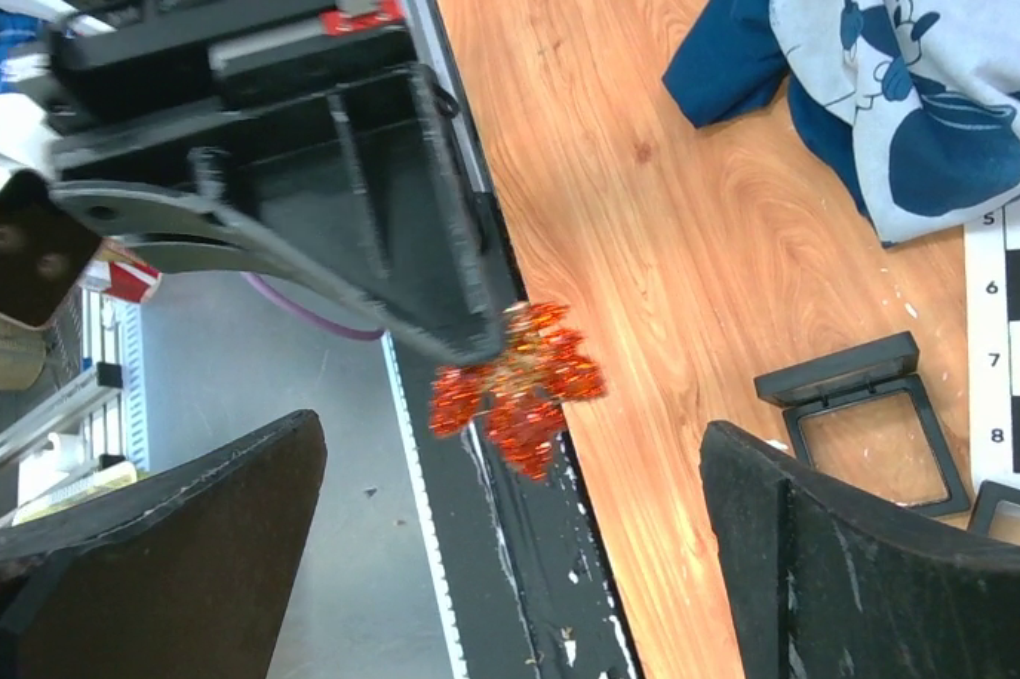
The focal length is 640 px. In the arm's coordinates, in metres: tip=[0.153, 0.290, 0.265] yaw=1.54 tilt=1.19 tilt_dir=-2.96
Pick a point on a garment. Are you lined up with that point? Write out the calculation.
Garment: pixel (945, 95)
Going straight down, the gripper lands at: (536, 435)
Gap right in the image: about 0.124 m
Gap up in the image: about 0.176 m
Image right, in the arm's axes = (cos(yaw), sin(yaw)) = (cos(1.54), sin(1.54)) = (0.031, 1.000)
Image up, in the arm's axes = (-sin(yaw), cos(yaw)) = (-1.000, 0.031)
Move = gap right * image right + gap up * image up = 0.124 * (0.031, 1.000) + 0.176 * (-1.000, 0.031) = (-0.172, 0.129) m
Target = tip + move = (0.153, 0.290) + (-0.172, 0.129) = (-0.019, 0.419) m
Distance to move = sqrt((-0.172)^2 + 0.129^2) = 0.215 m
Lined up (within 0.02 m)? 0.215 >= 0.02, so no
